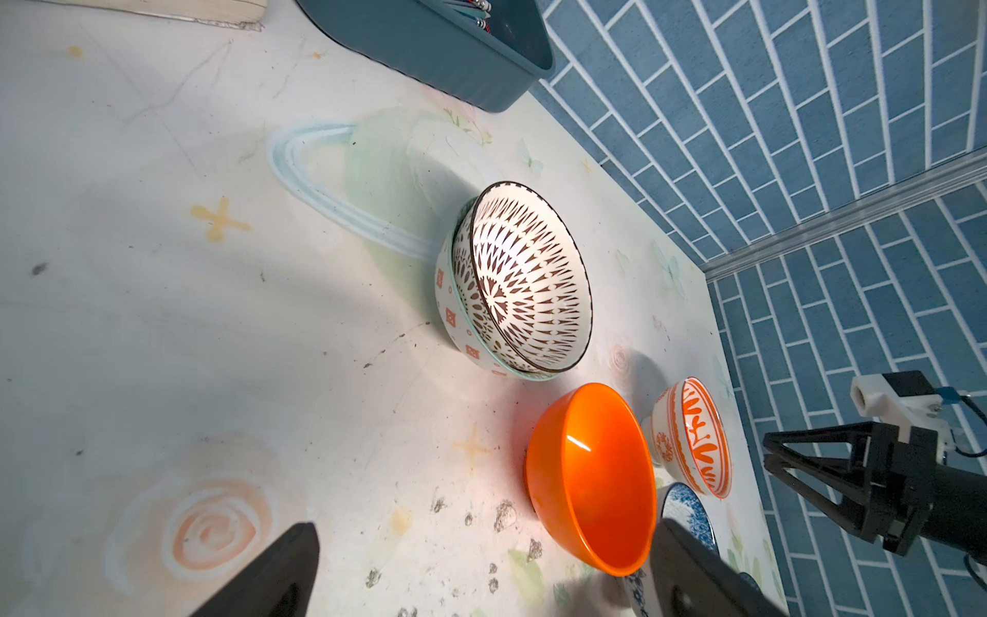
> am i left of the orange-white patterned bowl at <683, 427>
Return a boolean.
true
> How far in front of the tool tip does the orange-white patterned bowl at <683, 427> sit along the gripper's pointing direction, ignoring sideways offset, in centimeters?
Roughly 18.8 cm.
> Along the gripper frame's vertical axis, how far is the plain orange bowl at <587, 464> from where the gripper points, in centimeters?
The TCP, moving up or down in the end effector's frame to center on the plain orange bowl at <587, 464>, needs to go 12.1 cm down.
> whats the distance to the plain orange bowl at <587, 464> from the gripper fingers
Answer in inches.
Something like 7.8 in.
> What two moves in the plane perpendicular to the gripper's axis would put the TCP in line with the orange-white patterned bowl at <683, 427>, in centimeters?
Move 18.9 cm to the right and 13.4 cm down.
